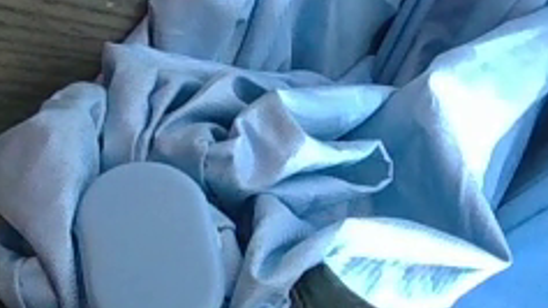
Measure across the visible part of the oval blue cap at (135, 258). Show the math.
Actual size ≈ 1.6 cm
Opposite edges: (83, 268), (218, 243)
Apparent size = √((218 - 83)² + (268 - 243)²) = 137 px
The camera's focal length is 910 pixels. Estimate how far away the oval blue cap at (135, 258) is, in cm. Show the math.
Distance from the camera = focal length × actual size / apparent size = 910 × 1.6 / 137 = 10.6 cm
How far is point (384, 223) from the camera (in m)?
0.12
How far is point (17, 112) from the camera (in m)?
0.13
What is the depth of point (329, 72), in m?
0.16
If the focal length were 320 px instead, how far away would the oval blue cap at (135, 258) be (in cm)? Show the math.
Distance from the camera = focal length × actual size / apparent size = 320 × 1.6 / 137 = 3.7 cm
